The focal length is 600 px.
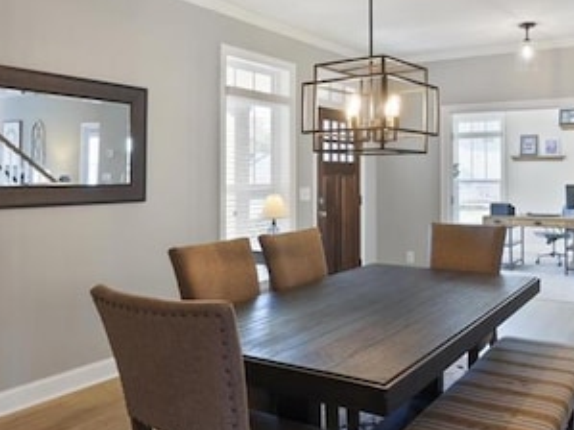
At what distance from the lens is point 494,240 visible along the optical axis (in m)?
3.55

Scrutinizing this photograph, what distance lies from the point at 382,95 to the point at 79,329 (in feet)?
7.86

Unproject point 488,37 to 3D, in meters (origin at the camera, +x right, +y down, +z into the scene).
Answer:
(2.00, -1.75, 5.59)

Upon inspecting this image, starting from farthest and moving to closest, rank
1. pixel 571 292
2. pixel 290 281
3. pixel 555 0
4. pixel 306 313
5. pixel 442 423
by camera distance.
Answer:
pixel 571 292
pixel 555 0
pixel 290 281
pixel 306 313
pixel 442 423

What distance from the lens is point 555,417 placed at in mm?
2120

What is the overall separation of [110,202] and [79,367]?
100cm

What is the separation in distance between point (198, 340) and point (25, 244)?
2.21 m

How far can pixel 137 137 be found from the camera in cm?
402

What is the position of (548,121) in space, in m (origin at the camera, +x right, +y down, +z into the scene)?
(4.07, -1.45, 8.88)

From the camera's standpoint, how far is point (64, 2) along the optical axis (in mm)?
3573

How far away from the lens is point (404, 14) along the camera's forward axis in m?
4.80

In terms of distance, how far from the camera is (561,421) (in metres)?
2.14

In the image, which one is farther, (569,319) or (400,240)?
(400,240)

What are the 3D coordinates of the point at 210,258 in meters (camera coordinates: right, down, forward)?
(-0.34, 0.19, 2.83)

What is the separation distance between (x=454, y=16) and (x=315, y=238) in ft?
8.56

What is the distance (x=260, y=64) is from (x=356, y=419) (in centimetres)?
348

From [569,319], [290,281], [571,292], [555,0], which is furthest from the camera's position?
[571,292]

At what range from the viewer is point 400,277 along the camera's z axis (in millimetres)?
3274

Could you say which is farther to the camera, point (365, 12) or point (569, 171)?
point (569, 171)

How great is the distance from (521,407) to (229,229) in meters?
3.09

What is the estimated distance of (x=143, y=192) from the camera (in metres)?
4.10

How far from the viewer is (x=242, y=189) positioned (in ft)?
16.7

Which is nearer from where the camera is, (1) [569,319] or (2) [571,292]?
(1) [569,319]
